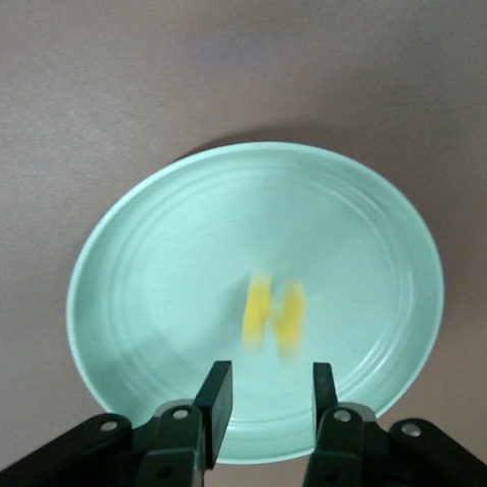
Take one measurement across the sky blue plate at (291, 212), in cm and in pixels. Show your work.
Physical size ≈ 19.3 cm
Opposite edges: (95, 229), (420, 367)
Size in pixels = √((420 - 95)² + (367 - 229)²) = 353 px
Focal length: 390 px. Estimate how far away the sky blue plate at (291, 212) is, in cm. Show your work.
Distance from the camera = focal length · physical size / size in pixels = 390 · 19.3 / 353 = 21.3 cm
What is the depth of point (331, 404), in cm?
12.5
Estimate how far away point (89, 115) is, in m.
0.181
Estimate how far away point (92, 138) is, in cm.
18.5
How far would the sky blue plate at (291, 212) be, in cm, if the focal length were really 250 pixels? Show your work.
Distance from the camera = focal length · physical size / size in pixels = 250 · 19.3 / 353 = 13.7 cm
